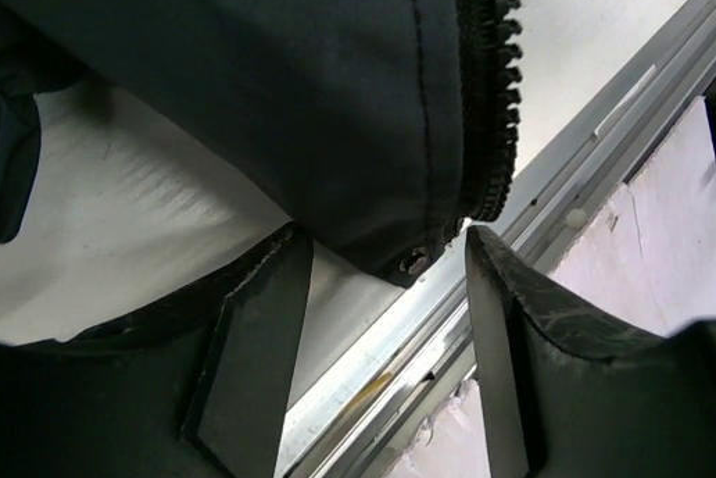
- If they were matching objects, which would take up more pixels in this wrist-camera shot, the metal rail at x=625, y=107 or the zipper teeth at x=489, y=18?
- the zipper teeth
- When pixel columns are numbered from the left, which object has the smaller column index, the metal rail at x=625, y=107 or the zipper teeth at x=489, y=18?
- the zipper teeth
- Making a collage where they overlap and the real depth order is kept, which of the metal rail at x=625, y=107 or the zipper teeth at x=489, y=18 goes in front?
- the zipper teeth
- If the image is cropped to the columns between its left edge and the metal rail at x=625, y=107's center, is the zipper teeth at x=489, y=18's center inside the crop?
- yes
